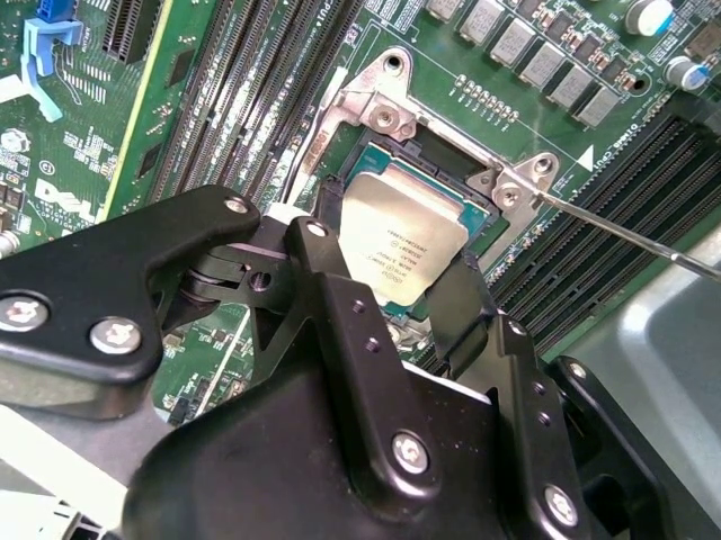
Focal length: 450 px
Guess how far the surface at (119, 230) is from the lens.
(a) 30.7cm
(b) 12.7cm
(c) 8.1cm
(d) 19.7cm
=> (c)
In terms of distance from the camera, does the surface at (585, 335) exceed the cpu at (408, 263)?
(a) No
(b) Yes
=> (b)
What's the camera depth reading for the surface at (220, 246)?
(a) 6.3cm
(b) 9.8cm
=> (b)
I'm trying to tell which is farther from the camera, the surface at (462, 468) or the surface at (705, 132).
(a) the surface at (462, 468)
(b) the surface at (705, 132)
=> (b)
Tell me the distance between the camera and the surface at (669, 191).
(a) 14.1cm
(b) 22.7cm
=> (a)
